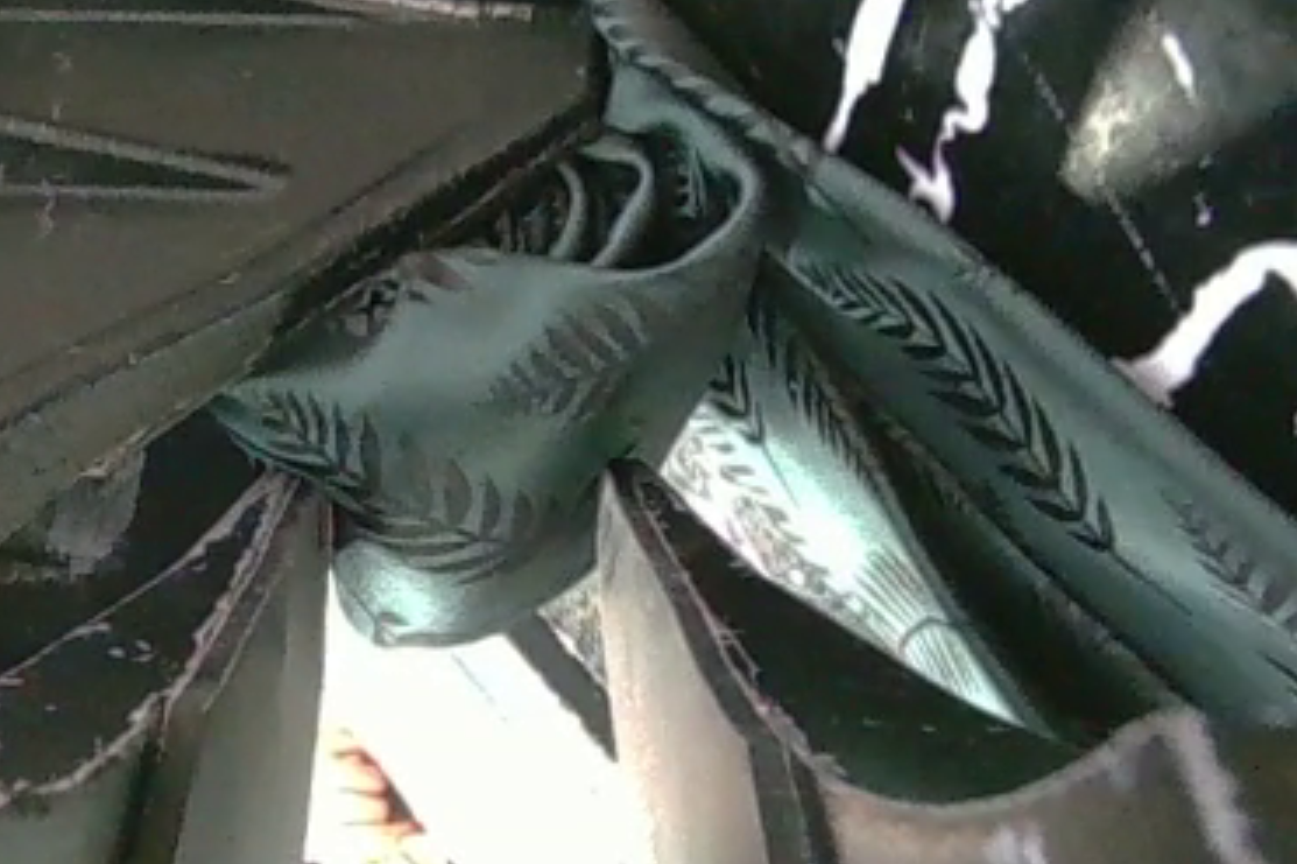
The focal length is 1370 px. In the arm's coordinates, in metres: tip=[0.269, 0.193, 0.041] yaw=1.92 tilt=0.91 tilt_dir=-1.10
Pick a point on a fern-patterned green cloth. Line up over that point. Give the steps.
Fern-patterned green cloth: at (711, 306)
Where the gripper would land: (708, 308)
Error right in the image ~ 0.010 m
Error up in the image ~ 0.024 m
Image right, in the arm's axes = (cos(yaw), sin(yaw)) = (cos(1.92), sin(1.92)) = (-0.342, 0.940)
Image up, in the arm's axes = (-sin(yaw), cos(yaw)) = (-0.940, -0.342)
Move = error right * image right + error up * image up = 0.010 * (-0.342, 0.940) + 0.024 * (-0.940, -0.342) = (-0.026, 0.001) m
Goal = tip + move = (0.269, 0.193) + (-0.026, 0.001) = (0.243, 0.194) m
Length of the move = sqrt((-0.026)**2 + 0.001**2) = 0.026 m
Lined up before moving (within 0.02 m)? 0.026 >= 0.02, so no
